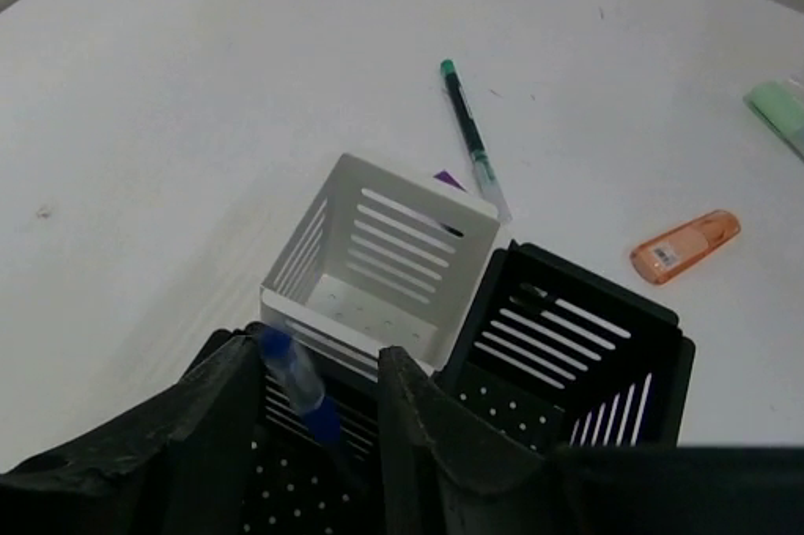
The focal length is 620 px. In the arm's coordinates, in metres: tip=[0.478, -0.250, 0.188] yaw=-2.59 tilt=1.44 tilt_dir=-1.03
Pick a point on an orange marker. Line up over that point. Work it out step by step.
Orange marker: at (688, 246)
Spot straight below the gripper: (295, 510)
Gap right in the image: about 0.236 m
Gap up in the image: about 0.162 m
Image right, in the arm's axes = (cos(yaw), sin(yaw)) = (cos(-2.59), sin(-2.59)) = (-0.852, -0.524)
Image up, in the arm's axes = (-sin(yaw), cos(yaw)) = (0.524, -0.852)
Move = gap right * image right + gap up * image up = 0.236 * (-0.852, -0.524) + 0.162 * (0.524, -0.852) = (-0.116, -0.262) m
New position = tip + move = (0.478, -0.250) + (-0.116, -0.262) = (0.362, -0.512) m
Distance to move = sqrt((-0.116)^2 + (-0.262)^2) = 0.287 m
Lined up before the move (within 0.02 m)? 0.287 >= 0.02, so no
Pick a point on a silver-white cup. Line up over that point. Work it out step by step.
Silver-white cup: at (379, 261)
Spot straight below the gripper: (295, 510)
Gap right in the image: about 0.036 m
Gap up in the image: about 0.116 m
Image right, in the arm's axes = (cos(yaw), sin(yaw)) = (cos(-2.59), sin(-2.59)) = (-0.852, -0.524)
Image up, in the arm's axes = (-sin(yaw), cos(yaw)) = (0.524, -0.852)
Move = gap right * image right + gap up * image up = 0.036 * (-0.852, -0.524) + 0.116 * (0.524, -0.852) = (0.030, -0.118) m
New position = tip + move = (0.478, -0.250) + (0.030, -0.118) = (0.508, -0.368) m
Distance to move = sqrt(0.030^2 + (-0.118)^2) = 0.122 m
Lined up before the move (within 0.02 m)? 0.122 >= 0.02, so no
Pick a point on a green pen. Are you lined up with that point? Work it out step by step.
Green pen: at (471, 136)
Spot straight below the gripper: (295, 510)
Gap right in the image: about 0.105 m
Gap up in the image: about 0.243 m
Image right, in the arm's axes = (cos(yaw), sin(yaw)) = (cos(-2.59), sin(-2.59)) = (-0.852, -0.524)
Image up, in the arm's axes = (-sin(yaw), cos(yaw)) = (0.524, -0.852)
Move = gap right * image right + gap up * image up = 0.105 * (-0.852, -0.524) + 0.243 * (0.524, -0.852) = (0.038, -0.262) m
New position = tip + move = (0.478, -0.250) + (0.038, -0.262) = (0.516, -0.512) m
Distance to move = sqrt(0.038^2 + (-0.262)^2) = 0.265 m
Lined up (within 0.02 m)? 0.265 >= 0.02, so no
